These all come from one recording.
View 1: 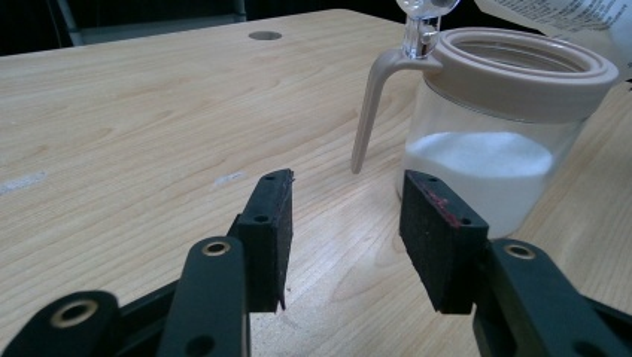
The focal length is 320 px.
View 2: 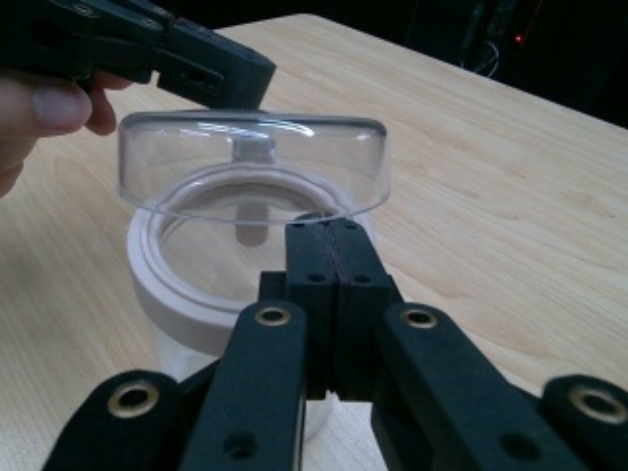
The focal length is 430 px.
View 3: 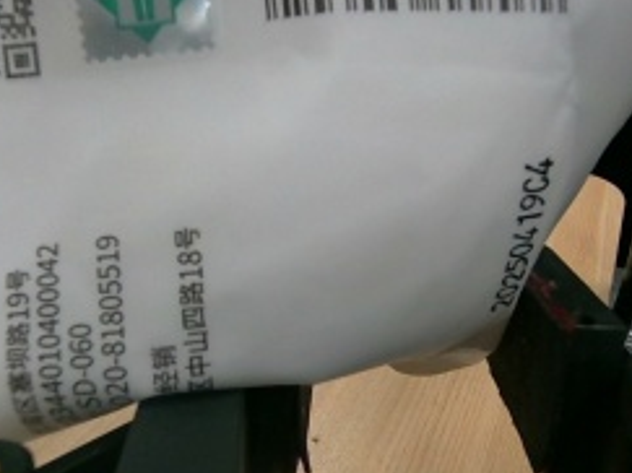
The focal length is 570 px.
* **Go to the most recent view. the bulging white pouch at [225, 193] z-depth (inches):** 2.2
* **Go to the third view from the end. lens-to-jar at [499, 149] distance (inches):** 5.8
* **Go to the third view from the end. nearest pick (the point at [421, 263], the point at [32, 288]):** point at [421, 263]
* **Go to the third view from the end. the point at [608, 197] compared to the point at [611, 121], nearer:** point at [608, 197]
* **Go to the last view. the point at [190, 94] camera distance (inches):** 2.3
